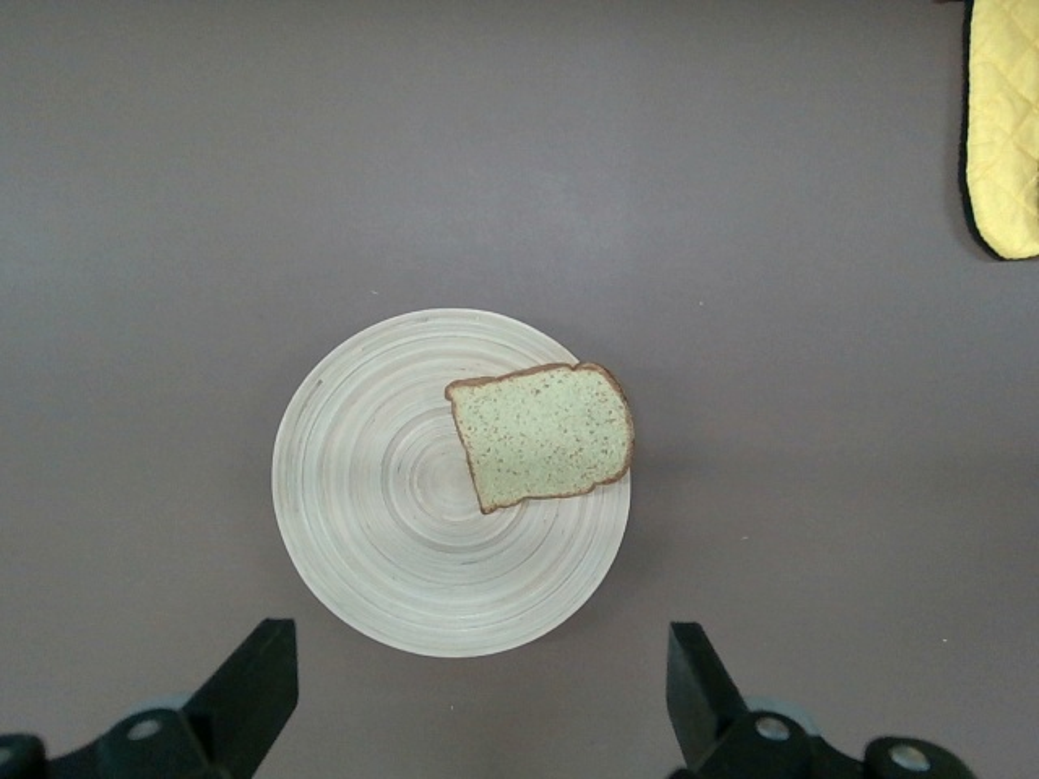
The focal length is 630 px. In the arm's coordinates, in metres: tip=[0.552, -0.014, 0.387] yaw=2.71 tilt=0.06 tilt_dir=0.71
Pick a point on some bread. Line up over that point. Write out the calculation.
Bread: at (546, 430)
Spot straight below the gripper: (522, 412)
Offset right in the picture ≈ 0.019 m
Offset up in the picture ≈ -0.014 m
Picture right, in the arm's axes = (cos(yaw), sin(yaw)) = (cos(2.71), sin(2.71)) = (-0.908, 0.418)
Picture up, in the arm's axes = (-sin(yaw), cos(yaw)) = (-0.418, -0.908)
Move = offset right * picture right + offset up * picture up = 0.019 * (-0.908, 0.418) + (-0.014) * (-0.418, -0.908) = (-0.011, 0.021) m
Goal = tip + move = (0.552, -0.014) + (-0.011, 0.021) = (0.541, 0.007) m
Distance to move = sqrt((-0.011)^2 + 0.021^2) = 0.024 m
Lined up before moving (within 0.02 m)? 0.024 >= 0.02, so no
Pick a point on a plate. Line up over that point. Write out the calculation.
Plate: at (392, 542)
Spot straight below the gripper: (522, 412)
Offset right in the picture ≈ -0.120 m
Offset up in the picture ≈ -0.119 m
Picture right, in the arm's axes = (cos(yaw), sin(yaw)) = (cos(2.71), sin(2.71)) = (-0.908, 0.418)
Picture up, in the arm's axes = (-sin(yaw), cos(yaw)) = (-0.418, -0.908)
Move = offset right * picture right + offset up * picture up = -0.120 * (-0.908, 0.418) + (-0.119) * (-0.418, -0.908) = (0.159, 0.058) m
Goal = tip + move = (0.552, -0.014) + (0.159, 0.058) = (0.711, 0.044) m
Distance to move = sqrt(0.159^2 + 0.058^2) = 0.169 m
Lined up before moving (within 0.02 m)? 0.169 >= 0.02, so no
